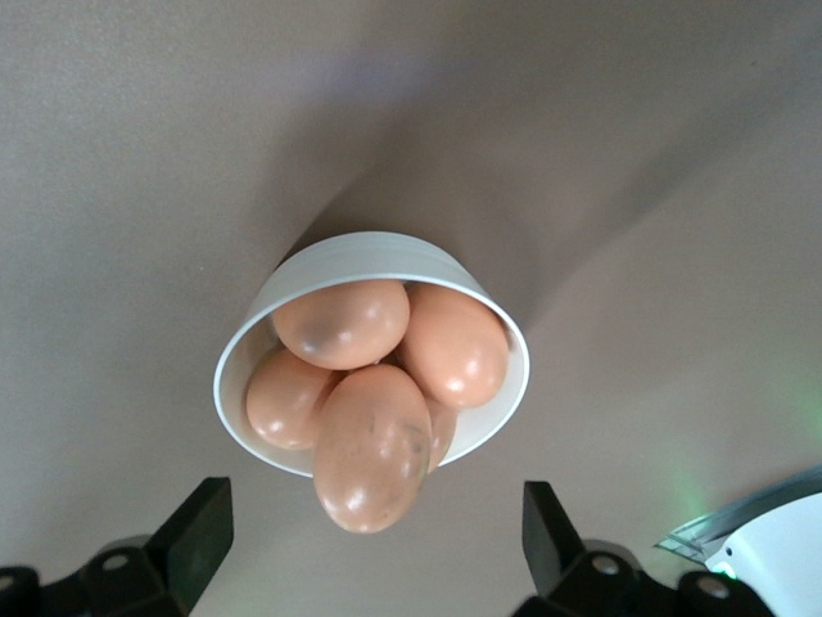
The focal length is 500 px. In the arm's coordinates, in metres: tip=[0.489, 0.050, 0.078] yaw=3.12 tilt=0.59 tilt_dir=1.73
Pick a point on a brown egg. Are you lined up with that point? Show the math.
Brown egg: pixel (373, 450)
Spot straight below the gripper: (380, 486)
Offset right in the image ≈ -0.001 m
Offset up in the image ≈ 0.008 m
Image right, in the arm's axes = (cos(yaw), sin(yaw)) = (cos(3.12), sin(3.12)) = (-1.000, 0.022)
Image up, in the arm's axes = (-sin(yaw), cos(yaw)) = (-0.022, -1.000)
Move = offset right × image right + offset up × image up = -0.001 × (-1.000, 0.022) + 0.008 × (-0.022, -1.000) = (0.001, -0.008) m
New position = tip + move = (0.489, 0.050) + (0.001, -0.008) = (0.490, 0.042) m
Length of the move = √(0.001² + (-0.008)²) = 0.008 m
Lined up (within 0.02 m)? 0.008 < 0.02, so yes
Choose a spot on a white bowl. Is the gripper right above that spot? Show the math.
White bowl: pixel (364, 256)
Spot straight below the gripper: (380, 486)
Offset right in the image ≈ 0.002 m
Offset up in the image ≈ 0.057 m
Image right, in the arm's axes = (cos(yaw), sin(yaw)) = (cos(3.12), sin(3.12)) = (-1.000, 0.022)
Image up, in the arm's axes = (-sin(yaw), cos(yaw)) = (-0.022, -1.000)
Move = offset right × image right + offset up × image up = 0.002 × (-1.000, 0.022) + 0.057 × (-0.022, -1.000) = (-0.003, -0.057) m
New position = tip + move = (0.489, 0.050) + (-0.003, -0.057) = (0.486, -0.007) m
Length of the move = √((-0.003)² + (-0.057)²) = 0.057 m
Lined up (within 0.02 m)? 0.057 ≥ 0.02, so no
